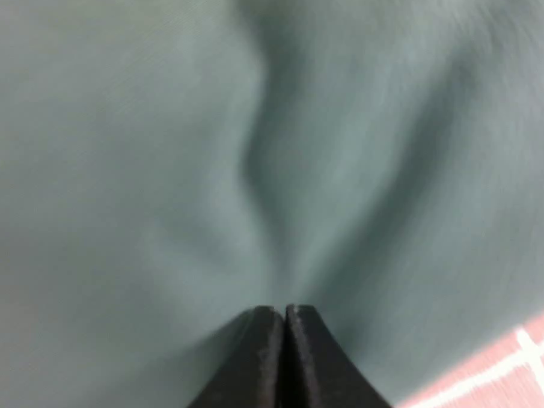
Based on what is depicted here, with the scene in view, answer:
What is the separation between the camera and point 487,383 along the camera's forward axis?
147mm

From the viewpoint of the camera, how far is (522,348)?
0.144 m

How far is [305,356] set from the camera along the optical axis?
92 mm

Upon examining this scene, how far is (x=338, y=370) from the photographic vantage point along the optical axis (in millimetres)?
87

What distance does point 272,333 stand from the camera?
0.100m

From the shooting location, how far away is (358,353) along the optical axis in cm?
12.9

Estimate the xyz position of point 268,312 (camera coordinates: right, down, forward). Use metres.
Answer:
(-0.001, 0.022, 0.110)

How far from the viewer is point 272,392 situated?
8.1 centimetres

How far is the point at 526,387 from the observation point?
0.149 m

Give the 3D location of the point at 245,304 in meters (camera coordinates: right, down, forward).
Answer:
(-0.006, 0.023, 0.124)

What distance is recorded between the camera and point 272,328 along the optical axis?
10.2cm
